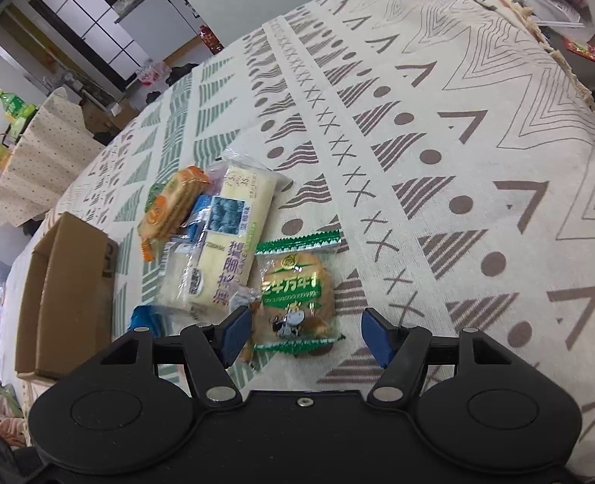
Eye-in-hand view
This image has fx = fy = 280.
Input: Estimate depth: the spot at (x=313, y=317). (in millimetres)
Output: 158
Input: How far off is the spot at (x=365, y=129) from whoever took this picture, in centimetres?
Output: 22.4
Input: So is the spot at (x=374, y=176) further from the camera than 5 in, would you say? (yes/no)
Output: Yes
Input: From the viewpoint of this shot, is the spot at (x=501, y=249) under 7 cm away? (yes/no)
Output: No
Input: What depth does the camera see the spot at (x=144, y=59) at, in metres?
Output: 2.229
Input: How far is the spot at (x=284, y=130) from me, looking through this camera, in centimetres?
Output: 27.0
